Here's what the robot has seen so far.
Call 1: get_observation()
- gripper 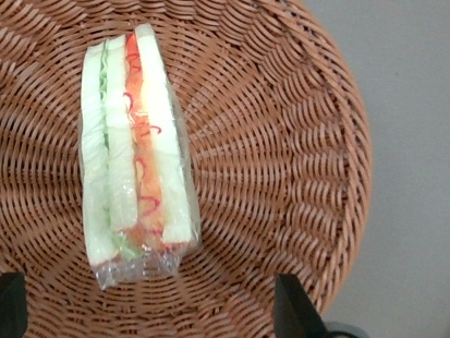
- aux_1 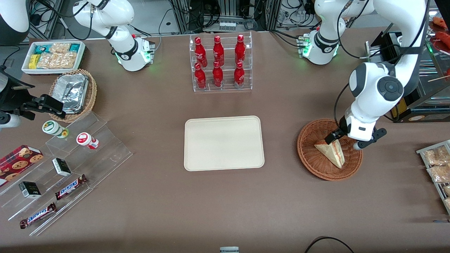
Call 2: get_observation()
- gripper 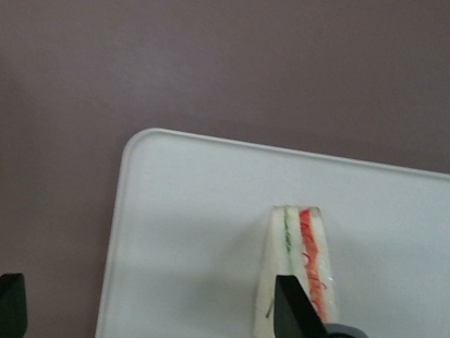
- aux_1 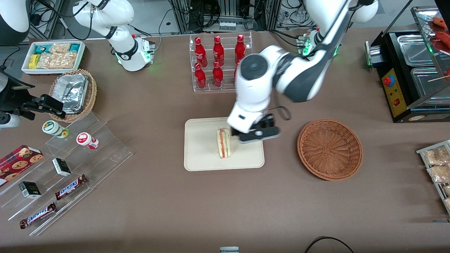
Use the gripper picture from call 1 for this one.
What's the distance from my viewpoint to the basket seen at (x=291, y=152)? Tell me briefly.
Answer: Looks like 30.7 centimeters.
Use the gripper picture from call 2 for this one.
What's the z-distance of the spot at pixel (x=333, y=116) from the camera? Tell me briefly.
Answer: It's about 43.9 centimeters away.
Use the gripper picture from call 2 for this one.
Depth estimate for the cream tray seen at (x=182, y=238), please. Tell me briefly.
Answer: I'd estimate 43.6 centimeters.
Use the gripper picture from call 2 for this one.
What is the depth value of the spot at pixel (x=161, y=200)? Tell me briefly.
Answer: 43.1 centimeters.
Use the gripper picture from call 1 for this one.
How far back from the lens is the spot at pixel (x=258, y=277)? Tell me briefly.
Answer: It's about 31.0 centimeters away.
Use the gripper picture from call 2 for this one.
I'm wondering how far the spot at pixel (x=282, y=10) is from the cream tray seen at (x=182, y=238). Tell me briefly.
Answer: About 25.4 centimeters.
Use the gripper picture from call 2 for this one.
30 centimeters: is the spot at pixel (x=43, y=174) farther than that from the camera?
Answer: yes
